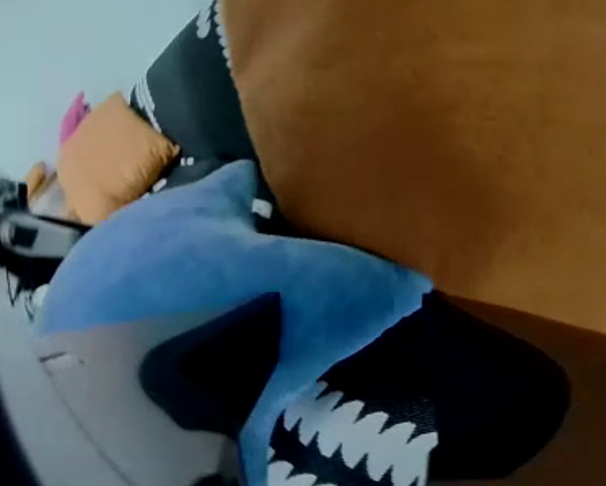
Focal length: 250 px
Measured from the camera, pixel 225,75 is 329 mm away.
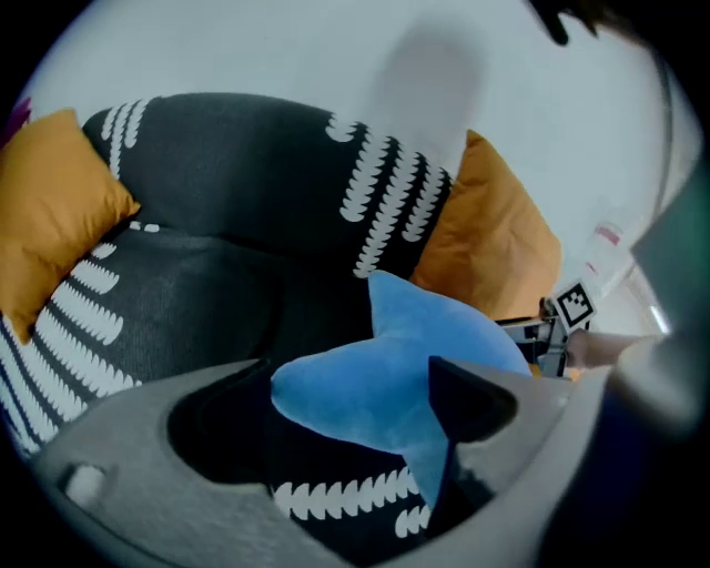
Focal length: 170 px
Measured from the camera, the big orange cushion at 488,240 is 235 mm away.
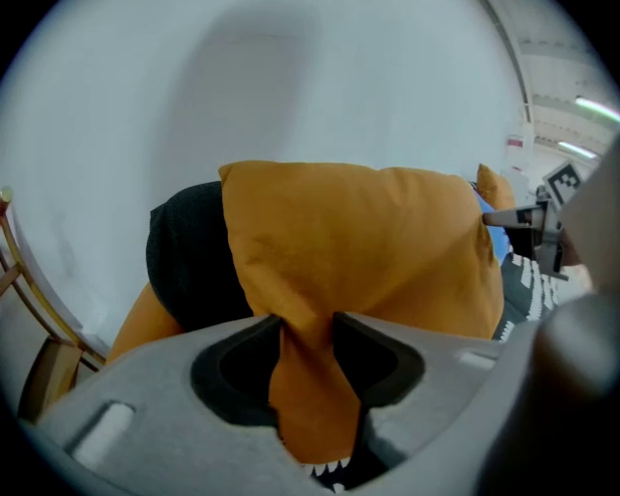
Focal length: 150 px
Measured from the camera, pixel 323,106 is 224 mm away.
